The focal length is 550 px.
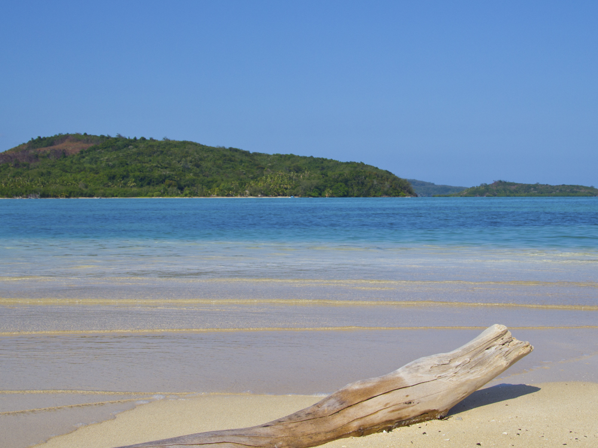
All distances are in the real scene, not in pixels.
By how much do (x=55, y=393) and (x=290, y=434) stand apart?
2280 millimetres

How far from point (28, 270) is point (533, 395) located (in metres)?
12.1

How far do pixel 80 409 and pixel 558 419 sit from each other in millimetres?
3489

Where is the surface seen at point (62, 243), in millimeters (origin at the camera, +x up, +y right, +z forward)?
(-700, -8780, 21255)

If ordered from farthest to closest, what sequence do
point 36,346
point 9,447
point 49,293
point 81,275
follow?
point 81,275, point 49,293, point 36,346, point 9,447

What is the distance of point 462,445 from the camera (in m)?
3.41

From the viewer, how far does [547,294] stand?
9.27m

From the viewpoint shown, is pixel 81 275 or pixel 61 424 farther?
pixel 81 275

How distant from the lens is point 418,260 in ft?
48.8

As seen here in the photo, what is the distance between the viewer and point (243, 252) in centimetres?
1762

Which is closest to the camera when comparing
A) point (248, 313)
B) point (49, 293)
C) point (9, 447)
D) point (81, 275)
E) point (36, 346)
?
point (9, 447)

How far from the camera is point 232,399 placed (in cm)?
446

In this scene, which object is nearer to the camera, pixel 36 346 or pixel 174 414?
pixel 174 414

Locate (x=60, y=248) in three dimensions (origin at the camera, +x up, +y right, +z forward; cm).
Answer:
(-79, -799, 1922)

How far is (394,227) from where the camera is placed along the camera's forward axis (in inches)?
1227

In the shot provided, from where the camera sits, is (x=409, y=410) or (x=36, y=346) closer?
(x=409, y=410)

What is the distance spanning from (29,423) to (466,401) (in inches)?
127

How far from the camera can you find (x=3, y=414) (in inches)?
166

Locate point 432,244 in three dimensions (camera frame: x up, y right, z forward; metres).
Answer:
(-0.75, 5.00, 20.20)

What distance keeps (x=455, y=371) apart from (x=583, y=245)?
17.0 m

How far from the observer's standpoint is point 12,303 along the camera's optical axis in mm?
9050

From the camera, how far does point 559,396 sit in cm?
428

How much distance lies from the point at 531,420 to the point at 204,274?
9.37 metres
